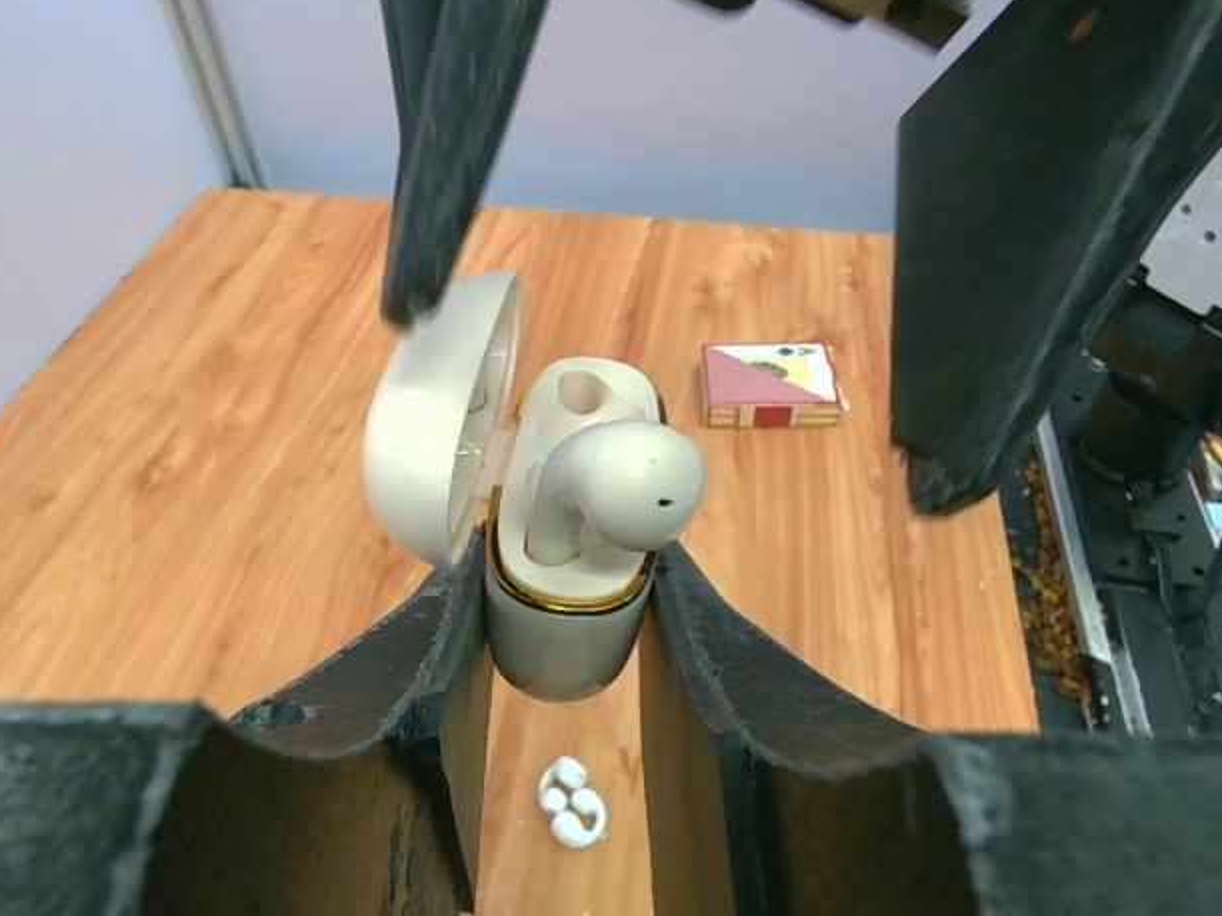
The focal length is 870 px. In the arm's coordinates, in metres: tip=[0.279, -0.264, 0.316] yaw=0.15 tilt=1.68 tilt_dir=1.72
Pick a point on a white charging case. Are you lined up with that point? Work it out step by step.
White charging case: pixel (455, 461)
Spot straight below the gripper: (571, 545)
Offset right in the image: about -0.010 m
Offset up in the image: about -0.024 m (measured parallel to the ground, though from here the point appears above the landing spot)
Image right, in the arm's axes = (cos(yaw), sin(yaw)) = (cos(0.15), sin(0.15)) = (0.989, 0.149)
Image up, in the arm's axes = (-sin(yaw), cos(yaw)) = (-0.149, 0.989)
Move = offset right * image right + offset up * image up = -0.010 * (0.989, 0.149) + (-0.024) * (-0.149, 0.989) = (-0.006, -0.025) m
New position = tip + move = (0.279, -0.264) + (-0.006, -0.025) = (0.273, -0.289) m
Length of the move = sqrt((-0.006)^2 + (-0.025)^2) = 0.026 m
Lined up (within 0.02 m)? 0.026 >= 0.02, so no
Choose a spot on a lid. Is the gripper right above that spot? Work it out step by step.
Lid: pixel (443, 391)
Spot straight below the gripper: (571, 545)
Offset right in the image: about -0.012 m
Offset up in the image: about -0.016 m (measured parallel to the ground, though from here the point appears above the landing spot)
Image right, in the arm's axes = (cos(yaw), sin(yaw)) = (cos(0.15), sin(0.15)) = (0.989, 0.149)
Image up, in the arm's axes = (-sin(yaw), cos(yaw)) = (-0.149, 0.989)
Move = offset right * image right + offset up * image up = -0.012 * (0.989, 0.149) + (-0.016) * (-0.149, 0.989) = (-0.009, -0.018) m
New position = tip + move = (0.279, -0.264) + (-0.009, -0.018) = (0.270, -0.282) m
Length of the move = sqrt((-0.009)^2 + (-0.018)^2) = 0.02012 m
Lined up (within 0.02 m)? 0.02012 >= 0.02, so no
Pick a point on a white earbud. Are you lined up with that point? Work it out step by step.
White earbud: pixel (619, 485)
Spot straight below the gripper: (571, 545)
Offset right in the image: about 0.009 m
Offset up in the image: about -0.029 m (measured parallel to the ground, though from here the point appears above the landing spot)
Image right, in the arm's axes = (cos(yaw), sin(yaw)) = (cos(0.15), sin(0.15)) = (0.989, 0.149)
Image up, in the arm's axes = (-sin(yaw), cos(yaw)) = (-0.149, 0.989)
Move = offset right * image right + offset up * image up = 0.009 * (0.989, 0.149) + (-0.029) * (-0.149, 0.989) = (0.013, -0.027) m
New position = tip + move = (0.279, -0.264) + (0.013, -0.027) = (0.292, -0.291) m
Length of the move = sqrt(0.013^2 + (-0.027)^2) = 0.030 m
Lined up (within 0.02 m)? 0.030 >= 0.02, so no
